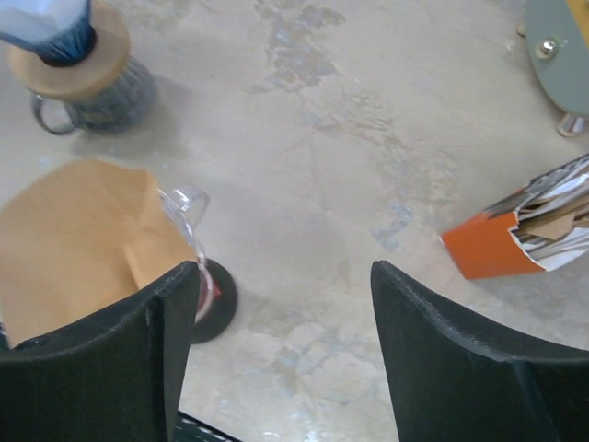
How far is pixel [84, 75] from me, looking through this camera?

38.8 cm from the camera.

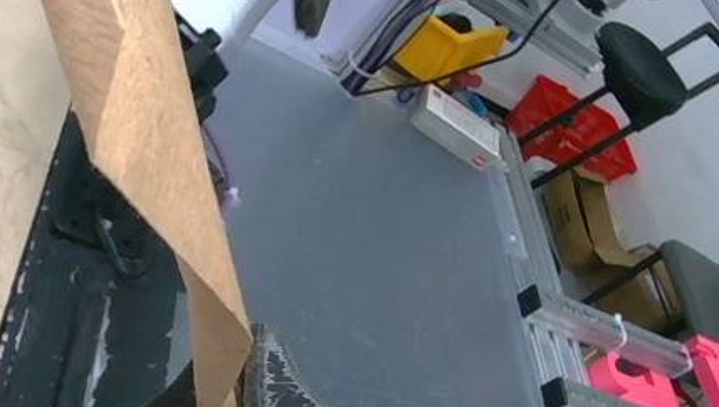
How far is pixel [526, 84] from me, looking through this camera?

293.0 cm from the camera.

